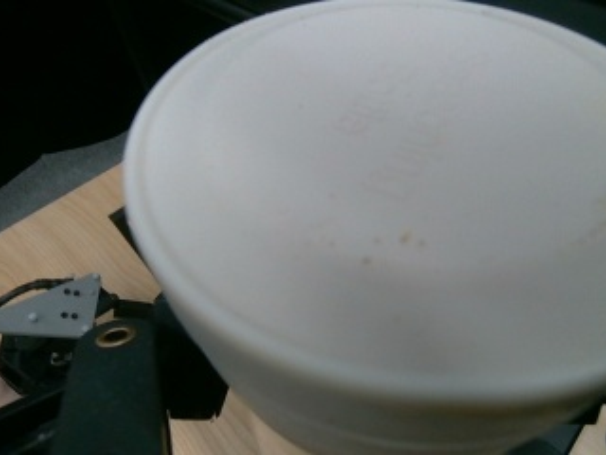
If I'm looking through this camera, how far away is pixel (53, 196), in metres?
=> about 1.444 metres
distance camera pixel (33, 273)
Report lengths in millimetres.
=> about 506 millimetres
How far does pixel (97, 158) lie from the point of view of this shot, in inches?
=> about 59.9 inches
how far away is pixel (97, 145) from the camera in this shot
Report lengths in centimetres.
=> about 155.3 centimetres
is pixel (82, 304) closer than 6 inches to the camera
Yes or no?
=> no
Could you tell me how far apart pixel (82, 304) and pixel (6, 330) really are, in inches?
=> about 2.0 inches
